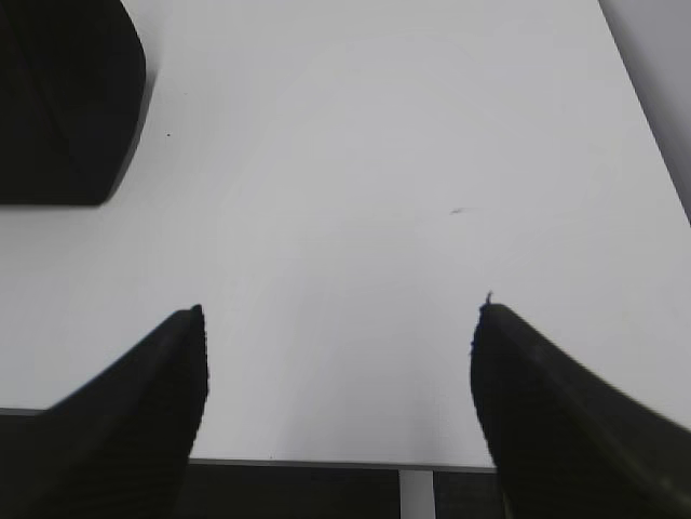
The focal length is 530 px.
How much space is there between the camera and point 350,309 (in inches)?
13.98

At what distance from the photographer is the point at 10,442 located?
2.78 inches

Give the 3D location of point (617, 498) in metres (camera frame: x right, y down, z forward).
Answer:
(0.032, 0.031, 0.064)

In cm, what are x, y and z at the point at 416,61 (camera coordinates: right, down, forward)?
(6.1, -16.0, 47.6)

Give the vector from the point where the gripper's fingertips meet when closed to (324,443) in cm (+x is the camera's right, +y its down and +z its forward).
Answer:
(-1.3, 9.4, 19.2)

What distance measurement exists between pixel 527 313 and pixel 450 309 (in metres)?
0.051

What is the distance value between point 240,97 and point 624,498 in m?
0.431

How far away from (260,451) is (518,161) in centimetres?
28.5

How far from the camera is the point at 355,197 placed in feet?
1.314

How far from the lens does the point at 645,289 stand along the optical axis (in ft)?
1.211

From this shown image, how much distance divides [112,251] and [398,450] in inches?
9.19

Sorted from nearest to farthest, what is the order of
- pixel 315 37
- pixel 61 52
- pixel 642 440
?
pixel 642 440 < pixel 61 52 < pixel 315 37

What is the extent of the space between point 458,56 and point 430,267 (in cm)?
21.8

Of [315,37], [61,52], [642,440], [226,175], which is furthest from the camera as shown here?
[315,37]

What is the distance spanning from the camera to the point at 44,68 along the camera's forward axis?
12.51 inches

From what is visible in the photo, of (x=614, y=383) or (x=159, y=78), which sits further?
(x=159, y=78)

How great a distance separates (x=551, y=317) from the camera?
0.356 meters

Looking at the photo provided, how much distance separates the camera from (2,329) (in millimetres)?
342

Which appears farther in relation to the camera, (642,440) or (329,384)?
(329,384)

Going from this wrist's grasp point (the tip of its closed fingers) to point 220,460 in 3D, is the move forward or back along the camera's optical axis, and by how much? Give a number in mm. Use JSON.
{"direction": "forward", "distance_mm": 188}

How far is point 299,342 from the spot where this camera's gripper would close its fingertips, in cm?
22.7

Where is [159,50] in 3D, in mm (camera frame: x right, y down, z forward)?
(-167, -168, 472)

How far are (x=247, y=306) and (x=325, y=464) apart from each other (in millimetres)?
110

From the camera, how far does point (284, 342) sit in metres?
0.343

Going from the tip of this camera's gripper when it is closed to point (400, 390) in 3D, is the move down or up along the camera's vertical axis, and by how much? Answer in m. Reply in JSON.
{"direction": "down", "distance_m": 0.068}

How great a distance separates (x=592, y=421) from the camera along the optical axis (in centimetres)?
7.5

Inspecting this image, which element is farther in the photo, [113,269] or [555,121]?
[555,121]
